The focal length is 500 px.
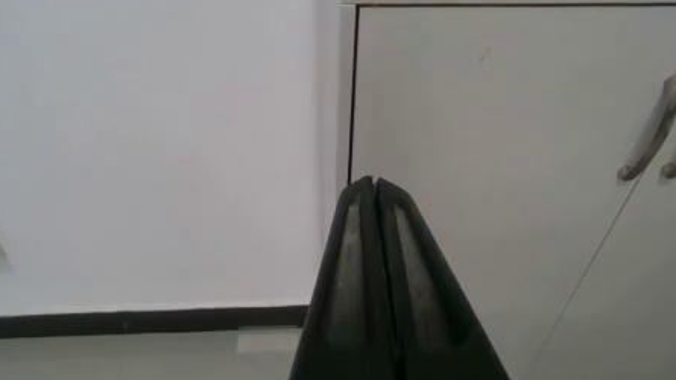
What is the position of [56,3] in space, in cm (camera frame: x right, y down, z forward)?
(-28.3, -18.7, 49.7)

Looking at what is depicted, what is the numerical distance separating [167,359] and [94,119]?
0.427 metres

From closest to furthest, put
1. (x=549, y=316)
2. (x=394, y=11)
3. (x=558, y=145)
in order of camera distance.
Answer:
(x=394, y=11) → (x=558, y=145) → (x=549, y=316)

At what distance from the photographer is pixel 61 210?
0.657 meters

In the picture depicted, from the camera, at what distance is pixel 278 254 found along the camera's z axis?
0.744 metres

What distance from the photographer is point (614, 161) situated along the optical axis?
356mm

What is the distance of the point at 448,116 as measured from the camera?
0.315 m

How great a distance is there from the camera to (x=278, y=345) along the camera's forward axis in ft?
2.720

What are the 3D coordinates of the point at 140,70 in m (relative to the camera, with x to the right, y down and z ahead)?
(-0.219, -0.131, 0.547)

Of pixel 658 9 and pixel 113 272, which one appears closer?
pixel 658 9

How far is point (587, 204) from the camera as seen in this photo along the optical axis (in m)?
0.383

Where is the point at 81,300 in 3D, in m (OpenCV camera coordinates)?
(-0.414, 0.177, 0.773)

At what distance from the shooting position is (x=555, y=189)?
368 millimetres

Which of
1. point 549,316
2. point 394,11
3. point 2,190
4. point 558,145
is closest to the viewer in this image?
point 394,11

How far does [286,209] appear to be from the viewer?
0.686 m

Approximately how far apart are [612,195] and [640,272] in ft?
0.394

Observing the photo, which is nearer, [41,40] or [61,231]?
[41,40]

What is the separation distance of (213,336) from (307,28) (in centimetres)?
55.2

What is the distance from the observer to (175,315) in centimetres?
80.7

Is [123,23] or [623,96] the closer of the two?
[623,96]

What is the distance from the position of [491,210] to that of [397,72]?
5.71 inches

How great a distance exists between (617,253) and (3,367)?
0.892 metres

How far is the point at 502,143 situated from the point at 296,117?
0.310 metres
